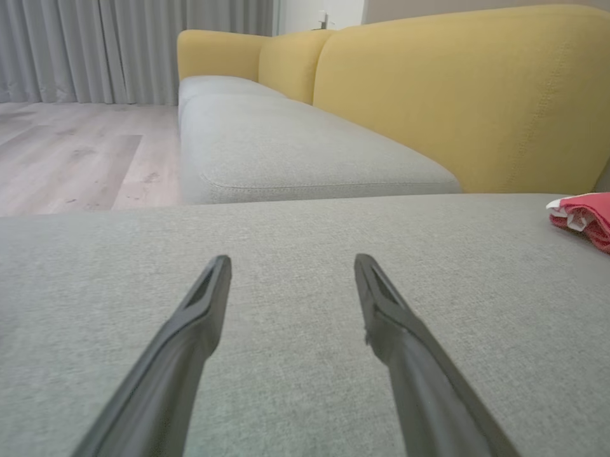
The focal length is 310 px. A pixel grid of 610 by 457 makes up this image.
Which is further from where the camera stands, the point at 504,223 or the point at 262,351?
the point at 504,223

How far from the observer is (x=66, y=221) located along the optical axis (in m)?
0.272

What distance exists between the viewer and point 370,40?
3.594 feet

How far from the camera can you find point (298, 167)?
569 millimetres

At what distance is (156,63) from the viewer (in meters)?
3.063

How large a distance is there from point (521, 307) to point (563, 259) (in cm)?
11.2

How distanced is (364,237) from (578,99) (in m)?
0.600

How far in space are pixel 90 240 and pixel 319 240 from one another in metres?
0.189

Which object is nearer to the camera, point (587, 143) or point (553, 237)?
point (553, 237)

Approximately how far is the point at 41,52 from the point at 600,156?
3927 millimetres

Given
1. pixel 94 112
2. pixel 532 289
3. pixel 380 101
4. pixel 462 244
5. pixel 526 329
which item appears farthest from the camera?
pixel 94 112

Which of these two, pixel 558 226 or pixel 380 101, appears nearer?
pixel 558 226

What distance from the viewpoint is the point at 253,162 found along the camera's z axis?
1.847 ft

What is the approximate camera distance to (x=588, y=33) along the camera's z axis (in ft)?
1.804

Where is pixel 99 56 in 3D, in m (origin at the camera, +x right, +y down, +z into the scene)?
(-1.948, -1.642, 2.861)

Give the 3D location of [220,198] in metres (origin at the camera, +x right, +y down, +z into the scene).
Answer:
(-0.140, -0.049, 0.511)

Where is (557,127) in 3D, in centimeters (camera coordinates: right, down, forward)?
(48.3, -19.4, 60.3)

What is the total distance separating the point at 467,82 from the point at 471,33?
0.116 metres

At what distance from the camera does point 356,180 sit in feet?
1.913

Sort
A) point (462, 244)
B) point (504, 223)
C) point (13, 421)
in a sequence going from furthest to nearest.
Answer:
point (504, 223) → point (462, 244) → point (13, 421)

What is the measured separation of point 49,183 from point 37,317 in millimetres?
1439

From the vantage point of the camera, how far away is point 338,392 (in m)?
0.144

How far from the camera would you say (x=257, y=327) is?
174 millimetres
